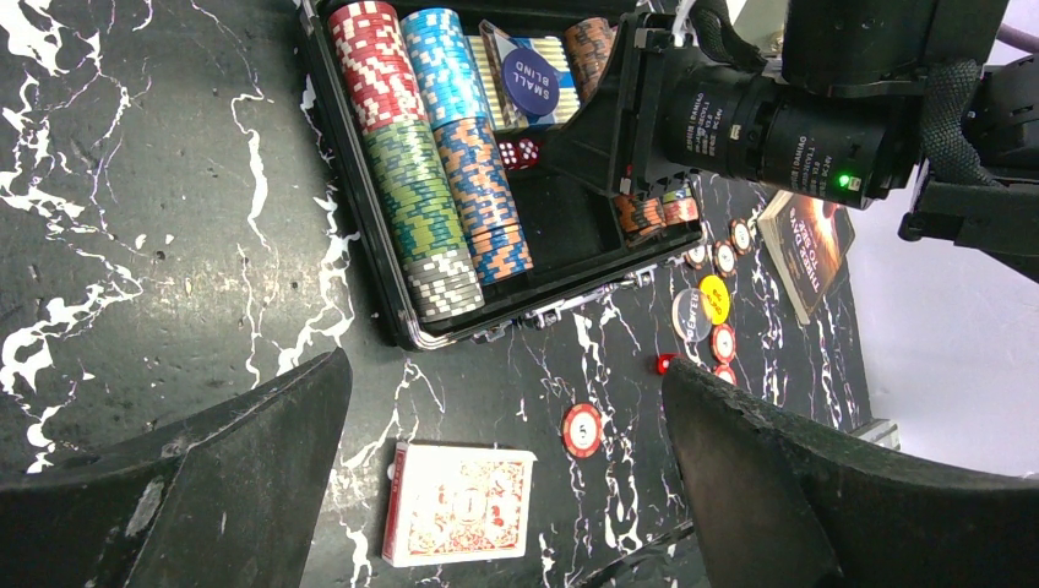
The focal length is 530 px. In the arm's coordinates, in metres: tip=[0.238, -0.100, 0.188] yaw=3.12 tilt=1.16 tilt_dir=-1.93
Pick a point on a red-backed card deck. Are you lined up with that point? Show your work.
Red-backed card deck: at (460, 490)
Where the gripper would land, going straight down: (307, 373)
Gap right in the image ≈ 0.087 m
Gap up in the image ≈ -0.067 m
Image right, in the arm's axes = (cos(yaw), sin(yaw)) = (cos(3.12), sin(3.12)) = (-1.000, 0.022)
Image up, in the arm's axes = (-sin(yaw), cos(yaw)) = (-0.022, -1.000)
Move = gap right · image right + gap up · image up = 0.087 · (-1.000, 0.022) + (-0.067) · (-0.022, -1.000) = (-0.086, 0.069) m
New position = tip + move = (0.238, -0.100) + (-0.086, 0.069) = (0.152, -0.031) m
Length of the move = √((-0.086)² + 0.069²) = 0.110 m
Lined up (within 0.02 m)? 0.110 ≥ 0.02, so no
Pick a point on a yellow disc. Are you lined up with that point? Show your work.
Yellow disc: at (712, 287)
Where the gripper would land, going straight down: (307, 373)
Gap right in the image ≈ 0.382 m
Gap up in the image ≈ 0.092 m
Image right, in the arm's axes = (cos(yaw), sin(yaw)) = (cos(3.12), sin(3.12)) = (-1.000, 0.022)
Image up, in the arm's axes = (-sin(yaw), cos(yaw)) = (-0.022, -1.000)
Move = gap right · image right + gap up · image up = 0.382 · (-1.000, 0.022) + 0.092 · (-0.022, -1.000) = (-0.384, -0.084) m
New position = tip + move = (0.238, -0.100) + (-0.384, -0.084) = (-0.146, -0.184) m
Length of the move = √((-0.384)² + (-0.084)²) = 0.393 m
Lined up (within 0.02 m)? 0.393 ≥ 0.02, so no
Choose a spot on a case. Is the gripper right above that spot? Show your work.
Case: at (586, 260)
Where the gripper would land, going straight down: (307, 373)
Gap right in the image ≈ 0.186 m
Gap up in the image ≈ 0.086 m
Image right, in the arm's axes = (cos(yaw), sin(yaw)) = (cos(3.12), sin(3.12)) = (-1.000, 0.022)
Image up, in the arm's axes = (-sin(yaw), cos(yaw)) = (-0.022, -1.000)
Move = gap right · image right + gap up · image up = 0.186 · (-1.000, 0.022) + 0.086 · (-0.022, -1.000) = (-0.188, -0.082) m
New position = tip + move = (0.238, -0.100) + (-0.188, -0.082) = (0.050, -0.182) m
Length of the move = √((-0.188)² + (-0.082)²) = 0.205 m
Lined up (within 0.02 m)? 0.205 ≥ 0.02, so no
